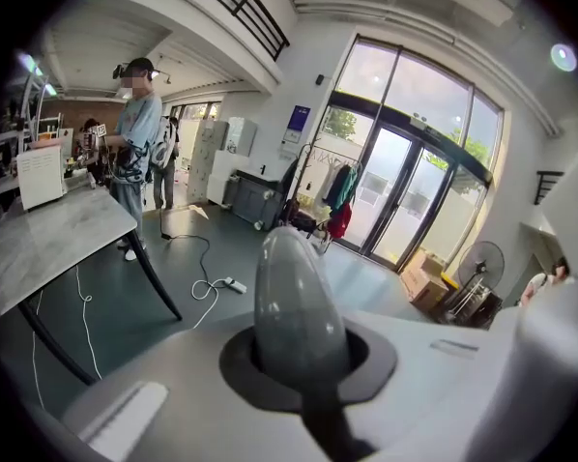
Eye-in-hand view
In the real scene, the point at (363,131) and the point at (166,257) are separated by 3.3 m, point to point.
In the real scene, the point at (332,227) and the point at (384,225) are separated by 1.0 m, point to point.
In the real scene, the point at (237,139) and the point at (363,272) are separated by 3.1 m, point to point.
Weighing the point at (363,131) against the point at (187,195) for camera distance, the nearer is the point at (363,131).
The distance between the camera and the point at (166,257) comes out to 1.2 m.
From the lens, the point at (332,227) is about 2.2 m away.
The camera is separated from the point at (237,139) by 2.3 m.
Looking through the camera, the point at (363,272) is about 2.1 m away.
